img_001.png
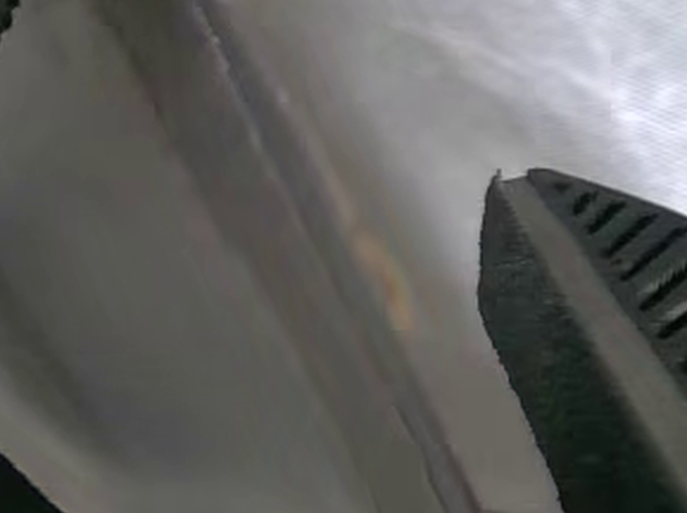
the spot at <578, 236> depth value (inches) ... 4.0
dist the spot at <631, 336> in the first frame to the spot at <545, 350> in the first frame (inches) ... 0.5
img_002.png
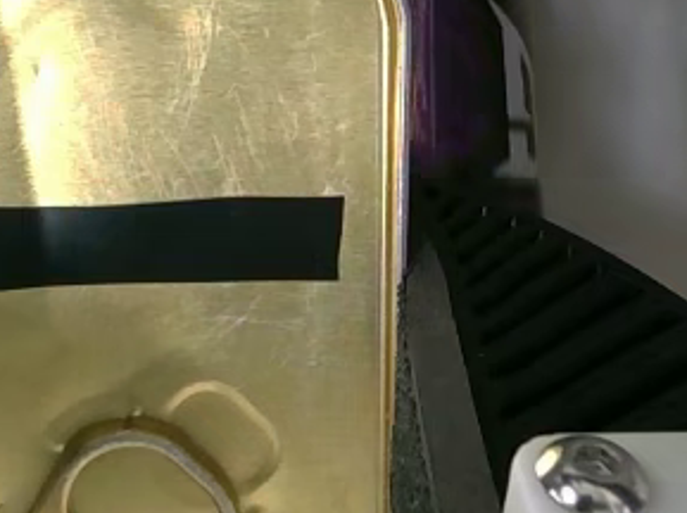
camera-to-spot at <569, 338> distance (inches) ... 3.5
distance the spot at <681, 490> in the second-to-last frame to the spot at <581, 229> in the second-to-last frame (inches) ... 1.4
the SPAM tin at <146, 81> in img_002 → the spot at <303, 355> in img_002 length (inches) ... 1.3
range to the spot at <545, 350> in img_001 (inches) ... 3.9
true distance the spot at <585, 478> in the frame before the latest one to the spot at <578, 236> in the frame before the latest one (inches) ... 1.0
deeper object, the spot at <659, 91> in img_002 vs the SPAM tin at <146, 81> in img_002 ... spot at <659, 91> in img_002
